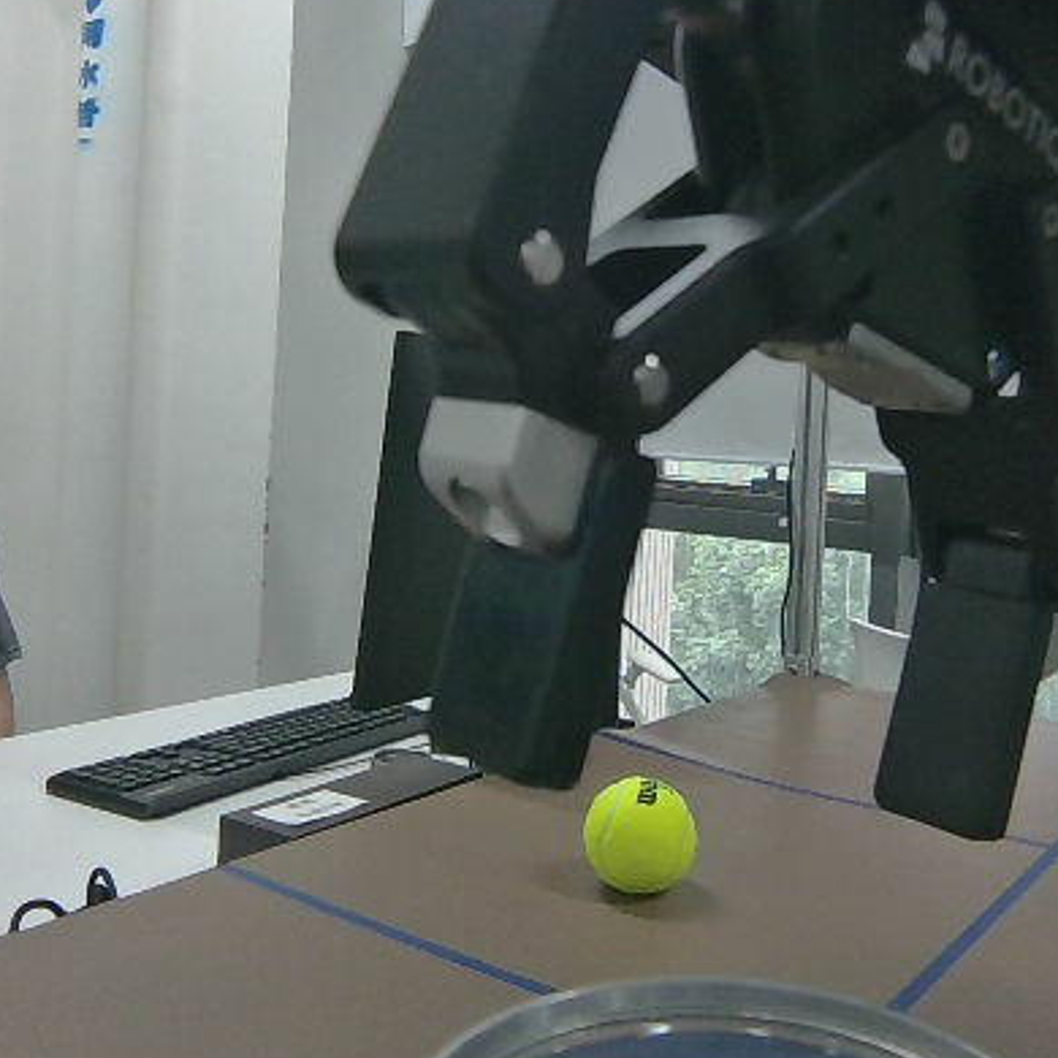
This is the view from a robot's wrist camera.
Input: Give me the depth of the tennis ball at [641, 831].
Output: 742 mm
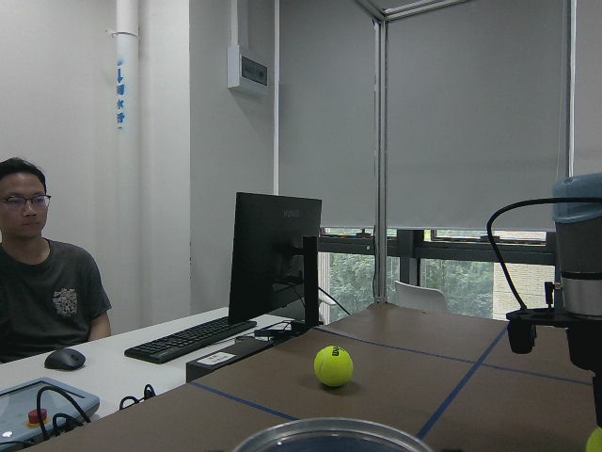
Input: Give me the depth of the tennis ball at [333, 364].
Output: 740 mm
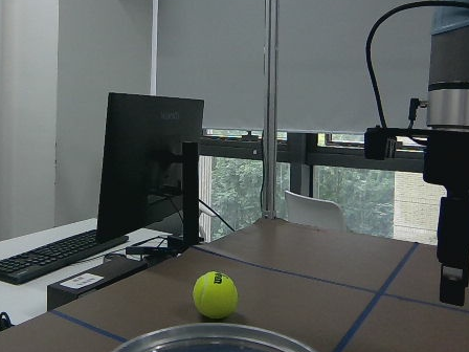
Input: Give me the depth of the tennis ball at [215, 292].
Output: 722 mm
